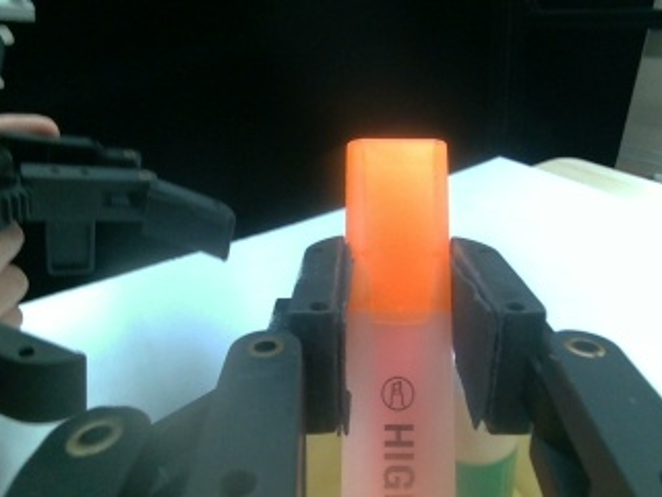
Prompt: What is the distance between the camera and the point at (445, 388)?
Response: 85 millimetres.

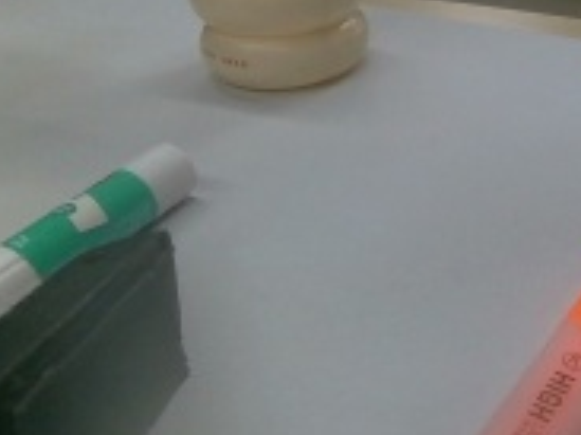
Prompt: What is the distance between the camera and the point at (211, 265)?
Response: 278 millimetres.

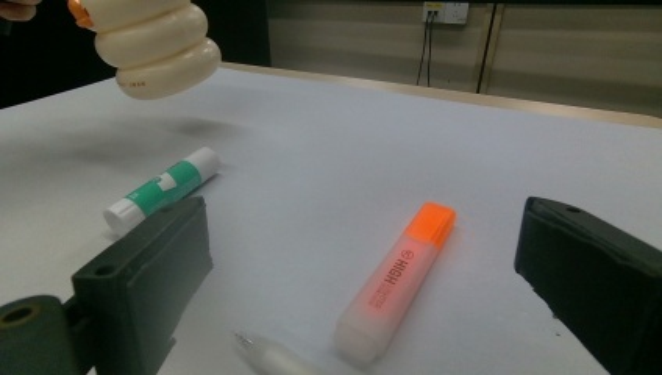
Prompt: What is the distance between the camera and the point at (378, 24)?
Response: 1479 millimetres.

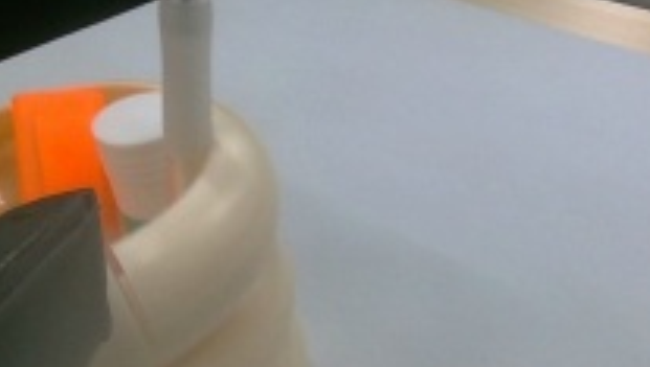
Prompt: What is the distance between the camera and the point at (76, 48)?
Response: 462 millimetres.

